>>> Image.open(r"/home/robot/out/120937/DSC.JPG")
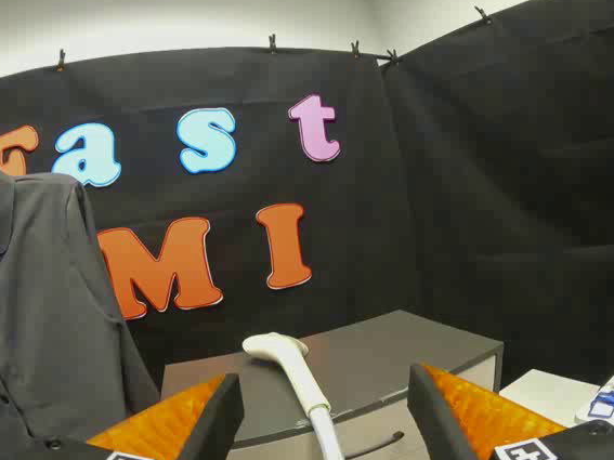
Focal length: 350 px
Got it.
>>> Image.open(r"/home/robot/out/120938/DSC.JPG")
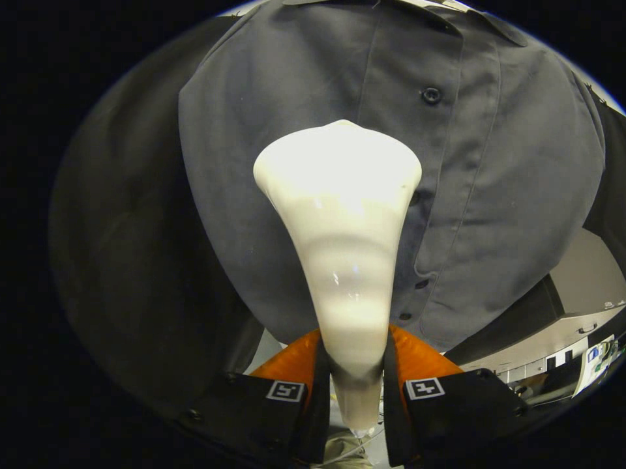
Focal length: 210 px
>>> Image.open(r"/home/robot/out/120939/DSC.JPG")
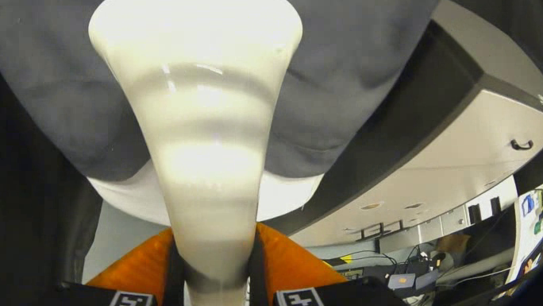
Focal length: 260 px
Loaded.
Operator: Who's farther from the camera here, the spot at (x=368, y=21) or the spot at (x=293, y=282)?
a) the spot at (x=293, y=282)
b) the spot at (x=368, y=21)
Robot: b)
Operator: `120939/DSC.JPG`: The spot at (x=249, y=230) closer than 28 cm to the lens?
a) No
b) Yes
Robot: b)
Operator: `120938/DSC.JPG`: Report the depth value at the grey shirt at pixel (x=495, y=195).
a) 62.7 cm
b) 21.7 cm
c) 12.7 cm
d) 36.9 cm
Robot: c)
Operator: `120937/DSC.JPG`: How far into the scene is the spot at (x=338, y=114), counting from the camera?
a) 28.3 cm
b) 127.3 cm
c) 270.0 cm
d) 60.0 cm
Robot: b)
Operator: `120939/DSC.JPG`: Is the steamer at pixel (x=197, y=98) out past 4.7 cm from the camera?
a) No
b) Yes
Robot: b)
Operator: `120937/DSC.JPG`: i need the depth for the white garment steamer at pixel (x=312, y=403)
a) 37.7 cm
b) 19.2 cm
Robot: a)
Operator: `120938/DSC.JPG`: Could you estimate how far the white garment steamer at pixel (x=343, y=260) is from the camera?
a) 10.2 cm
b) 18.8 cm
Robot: a)
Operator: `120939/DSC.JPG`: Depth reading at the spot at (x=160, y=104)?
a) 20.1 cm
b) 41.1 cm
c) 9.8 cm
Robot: c)
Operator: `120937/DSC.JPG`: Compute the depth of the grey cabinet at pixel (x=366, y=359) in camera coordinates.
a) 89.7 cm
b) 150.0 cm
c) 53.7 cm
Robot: c)
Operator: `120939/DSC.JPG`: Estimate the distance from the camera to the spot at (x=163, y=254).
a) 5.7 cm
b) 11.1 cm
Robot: b)
